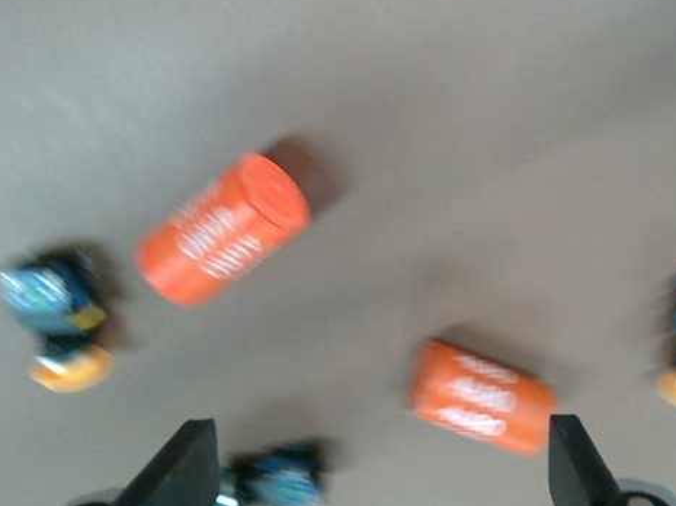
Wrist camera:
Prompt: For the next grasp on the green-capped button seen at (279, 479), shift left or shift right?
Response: From what I can see, left.

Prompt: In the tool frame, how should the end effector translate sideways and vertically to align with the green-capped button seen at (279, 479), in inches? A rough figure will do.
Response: Shift 3in to the left and 5in down.

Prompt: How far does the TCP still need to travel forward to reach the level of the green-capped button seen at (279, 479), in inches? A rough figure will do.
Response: Approx. 8in.

